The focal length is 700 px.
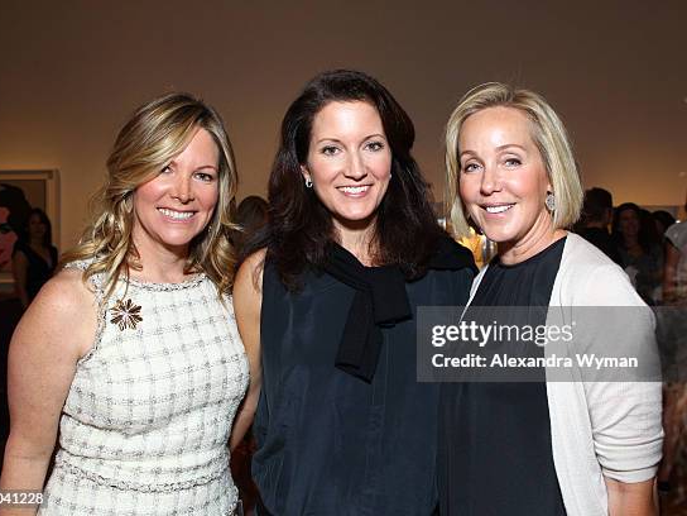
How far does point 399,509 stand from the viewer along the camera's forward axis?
6.27ft

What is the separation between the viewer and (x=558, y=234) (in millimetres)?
1811

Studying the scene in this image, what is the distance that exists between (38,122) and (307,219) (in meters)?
6.76

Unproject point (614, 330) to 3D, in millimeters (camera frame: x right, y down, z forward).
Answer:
(591, 158, 1520)

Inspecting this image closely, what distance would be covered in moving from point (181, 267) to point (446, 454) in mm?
940

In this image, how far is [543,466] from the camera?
1.65 meters

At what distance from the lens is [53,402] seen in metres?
1.83

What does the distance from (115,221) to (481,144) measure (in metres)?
1.04

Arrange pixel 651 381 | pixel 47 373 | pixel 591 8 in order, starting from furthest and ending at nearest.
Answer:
pixel 591 8 > pixel 47 373 > pixel 651 381

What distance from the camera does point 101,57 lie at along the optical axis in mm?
7769

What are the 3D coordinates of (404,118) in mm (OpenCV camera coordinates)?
(186, -424, 2118)

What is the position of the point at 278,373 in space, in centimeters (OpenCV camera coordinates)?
(-19, 33, 200)

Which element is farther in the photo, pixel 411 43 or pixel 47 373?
pixel 411 43

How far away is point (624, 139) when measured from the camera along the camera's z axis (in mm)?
7476

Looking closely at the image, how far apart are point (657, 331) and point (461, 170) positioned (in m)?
0.66

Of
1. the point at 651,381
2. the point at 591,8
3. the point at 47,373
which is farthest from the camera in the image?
the point at 591,8

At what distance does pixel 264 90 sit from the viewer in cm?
767

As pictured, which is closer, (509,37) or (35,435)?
(35,435)

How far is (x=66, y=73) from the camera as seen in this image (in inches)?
308

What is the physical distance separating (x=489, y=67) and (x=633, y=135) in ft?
5.60

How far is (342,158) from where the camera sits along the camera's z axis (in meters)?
2.04

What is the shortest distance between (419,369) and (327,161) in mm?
659

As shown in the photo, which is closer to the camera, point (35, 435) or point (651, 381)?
point (651, 381)
